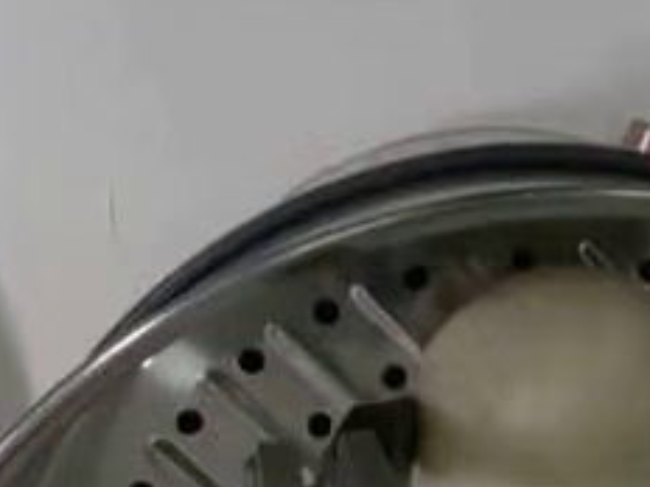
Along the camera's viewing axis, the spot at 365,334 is 0.242 metres out.
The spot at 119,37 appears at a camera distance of 0.378 metres.
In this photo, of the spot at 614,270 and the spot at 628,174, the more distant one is the spot at 614,270.
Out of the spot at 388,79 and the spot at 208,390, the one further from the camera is the spot at 388,79.
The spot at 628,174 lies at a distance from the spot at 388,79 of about 0.213 metres.
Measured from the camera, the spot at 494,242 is 0.244 metres away.
